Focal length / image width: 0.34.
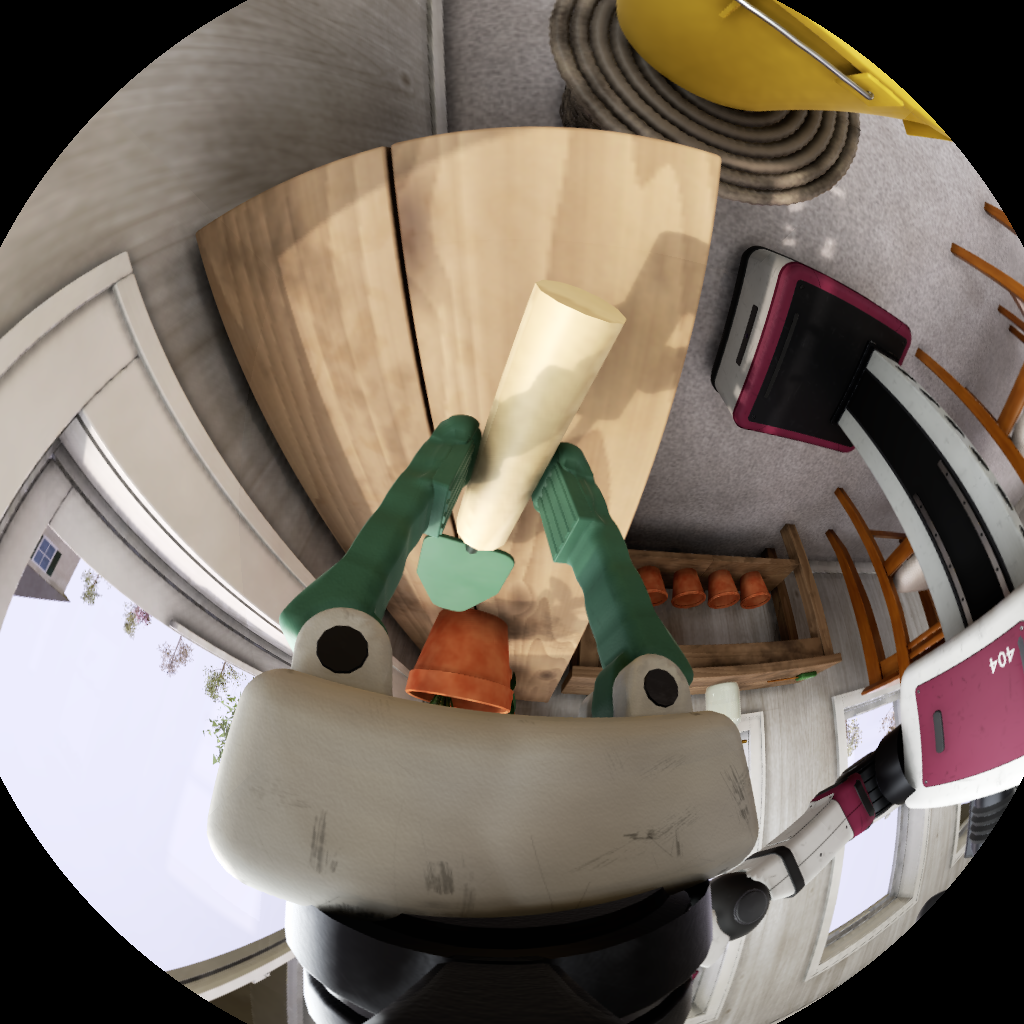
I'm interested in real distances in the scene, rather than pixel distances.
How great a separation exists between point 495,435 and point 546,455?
0.018 metres

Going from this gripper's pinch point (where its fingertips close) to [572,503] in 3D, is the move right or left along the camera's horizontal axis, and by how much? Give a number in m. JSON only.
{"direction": "right", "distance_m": 0.020}

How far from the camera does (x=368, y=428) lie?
225 mm

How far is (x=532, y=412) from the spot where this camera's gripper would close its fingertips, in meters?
0.041

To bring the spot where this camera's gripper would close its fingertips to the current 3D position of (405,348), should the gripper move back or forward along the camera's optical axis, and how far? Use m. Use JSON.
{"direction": "forward", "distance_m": 0.041}

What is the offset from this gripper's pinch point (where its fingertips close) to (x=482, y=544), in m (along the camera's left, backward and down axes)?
(0.011, -0.016, 0.034)

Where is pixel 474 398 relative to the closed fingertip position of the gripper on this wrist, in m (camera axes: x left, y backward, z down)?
(0.021, -0.064, -0.048)

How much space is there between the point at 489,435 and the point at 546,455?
2.0 cm

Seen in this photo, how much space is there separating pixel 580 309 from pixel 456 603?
23.7 centimetres

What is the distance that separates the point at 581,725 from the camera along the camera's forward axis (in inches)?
1.74

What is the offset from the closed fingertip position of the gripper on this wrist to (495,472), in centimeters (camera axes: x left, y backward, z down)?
(0.4, 1.7, 0.6)

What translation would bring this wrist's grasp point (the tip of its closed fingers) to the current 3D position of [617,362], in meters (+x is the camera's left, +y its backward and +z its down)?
(-0.058, -0.033, -0.060)

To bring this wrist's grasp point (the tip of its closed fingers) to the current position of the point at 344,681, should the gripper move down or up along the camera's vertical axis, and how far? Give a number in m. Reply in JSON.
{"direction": "down", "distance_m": 0.047}

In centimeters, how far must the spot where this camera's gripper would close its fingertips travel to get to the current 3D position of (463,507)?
2.8

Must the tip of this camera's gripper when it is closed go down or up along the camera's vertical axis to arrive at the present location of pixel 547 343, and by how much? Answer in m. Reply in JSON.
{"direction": "up", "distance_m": 0.022}

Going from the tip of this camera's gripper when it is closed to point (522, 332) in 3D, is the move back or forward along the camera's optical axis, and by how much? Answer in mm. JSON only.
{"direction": "back", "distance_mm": 51}

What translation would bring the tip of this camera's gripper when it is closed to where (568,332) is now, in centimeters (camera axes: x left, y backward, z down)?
(-1.5, 6.0, -2.3)

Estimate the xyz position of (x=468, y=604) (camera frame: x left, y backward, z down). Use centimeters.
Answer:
(3.4, -26.5, 7.3)

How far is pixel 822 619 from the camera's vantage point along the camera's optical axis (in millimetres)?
862

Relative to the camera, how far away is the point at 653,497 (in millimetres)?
1159
